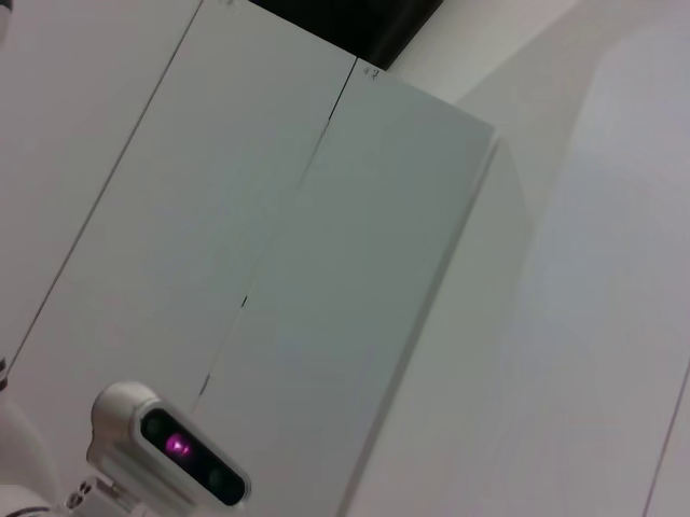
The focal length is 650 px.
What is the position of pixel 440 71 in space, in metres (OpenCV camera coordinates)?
(0.258, -0.558, 1.919)

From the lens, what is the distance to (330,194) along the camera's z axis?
1.358 meters

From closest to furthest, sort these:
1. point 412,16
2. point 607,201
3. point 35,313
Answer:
1. point 607,201
2. point 35,313
3. point 412,16

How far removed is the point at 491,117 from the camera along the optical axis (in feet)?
4.627

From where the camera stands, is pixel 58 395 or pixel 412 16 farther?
pixel 412 16

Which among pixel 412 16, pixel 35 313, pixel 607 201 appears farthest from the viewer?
pixel 412 16

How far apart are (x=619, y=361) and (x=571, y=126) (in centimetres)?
46.1

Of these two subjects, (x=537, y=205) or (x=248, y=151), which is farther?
(x=248, y=151)

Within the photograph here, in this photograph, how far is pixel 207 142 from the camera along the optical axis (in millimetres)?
1342

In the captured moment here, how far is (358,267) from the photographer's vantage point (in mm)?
1349

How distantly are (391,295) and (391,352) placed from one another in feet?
0.385

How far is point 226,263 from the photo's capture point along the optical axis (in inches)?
52.25

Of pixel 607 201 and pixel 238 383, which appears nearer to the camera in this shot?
pixel 607 201

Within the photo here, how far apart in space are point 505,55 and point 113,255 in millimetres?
955

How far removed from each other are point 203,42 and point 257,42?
4.34 inches

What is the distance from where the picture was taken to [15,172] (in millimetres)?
1301

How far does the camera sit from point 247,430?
1308 millimetres

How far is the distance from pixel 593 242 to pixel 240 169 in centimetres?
74.6

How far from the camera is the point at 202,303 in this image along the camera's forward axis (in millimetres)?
1318

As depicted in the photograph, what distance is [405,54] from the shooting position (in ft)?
8.035

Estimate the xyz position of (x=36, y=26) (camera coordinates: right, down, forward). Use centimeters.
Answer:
(-63.3, -47.2, 131.8)

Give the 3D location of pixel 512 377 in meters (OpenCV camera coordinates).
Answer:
(0.223, 0.161, 0.909)

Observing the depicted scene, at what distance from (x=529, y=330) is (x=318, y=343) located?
525 mm
